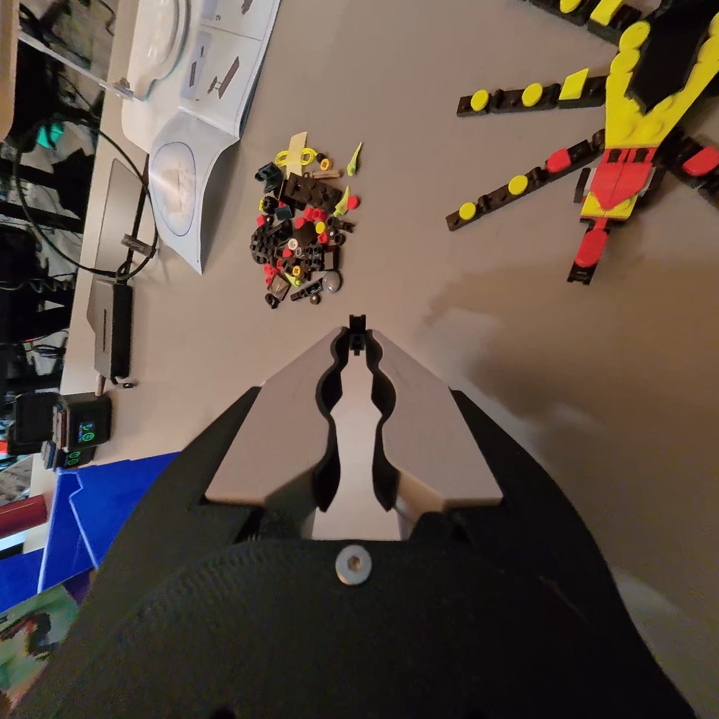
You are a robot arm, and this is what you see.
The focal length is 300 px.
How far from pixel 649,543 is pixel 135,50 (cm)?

61.7 cm.

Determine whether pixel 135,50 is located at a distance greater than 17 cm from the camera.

Yes.

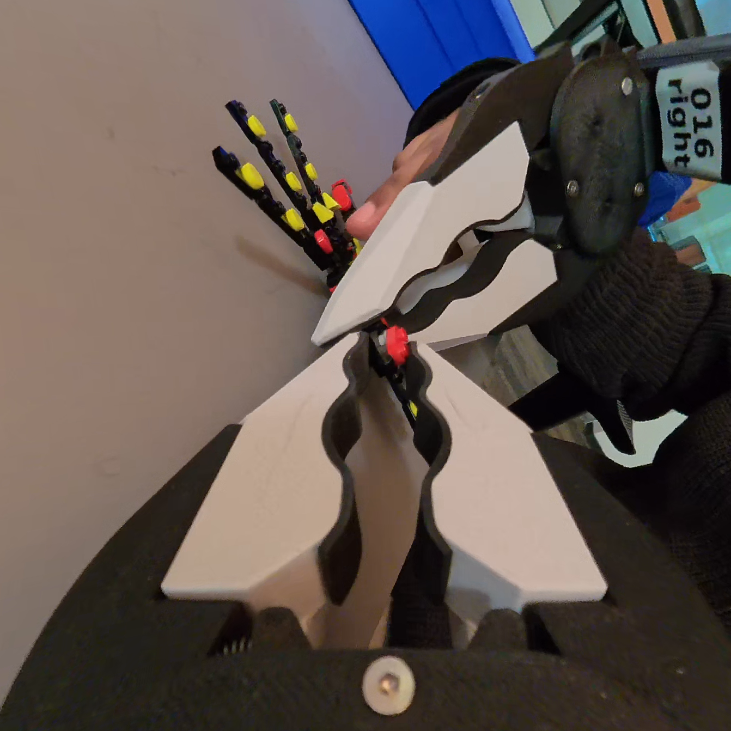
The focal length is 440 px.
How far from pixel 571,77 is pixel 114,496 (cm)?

19.8 cm.

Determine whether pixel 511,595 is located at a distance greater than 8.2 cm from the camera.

No.

